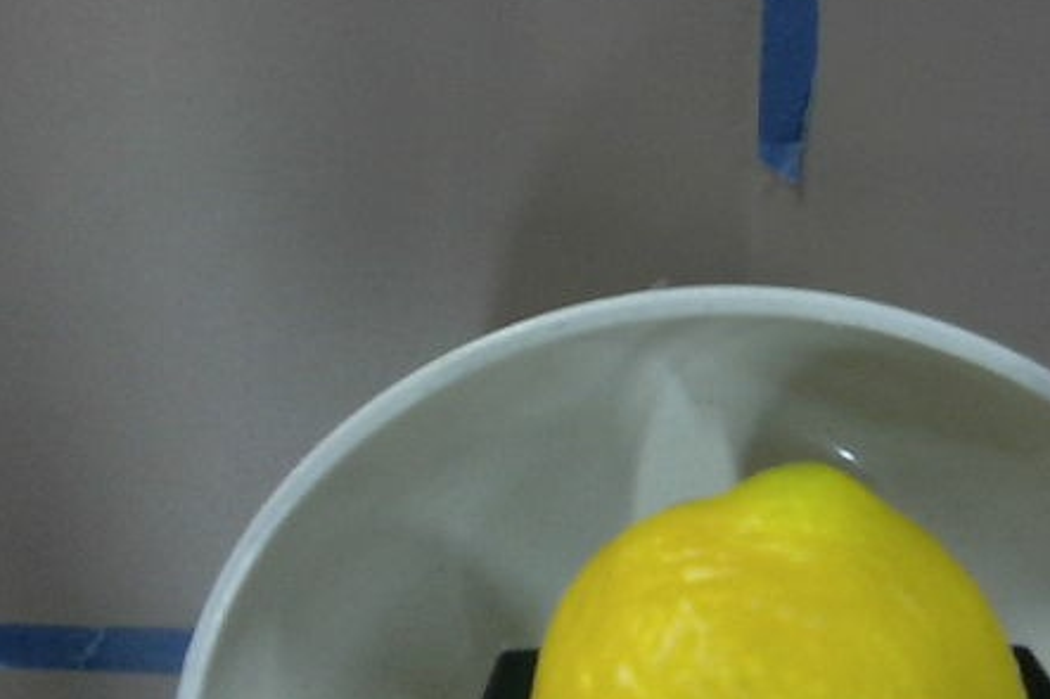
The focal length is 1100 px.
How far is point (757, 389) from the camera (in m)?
0.20
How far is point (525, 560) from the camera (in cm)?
20.9
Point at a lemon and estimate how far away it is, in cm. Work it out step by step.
Pixel: (778, 685)
Opposite edges: (539, 669), (1015, 669)
Apparent size = 1015 - 539 = 476 px
True size ≈ 5.9 cm
Distance from the camera = focal length · true size / apparent size = 1100 · 5.9 / 476 = 13.6 cm
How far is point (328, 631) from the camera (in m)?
0.18
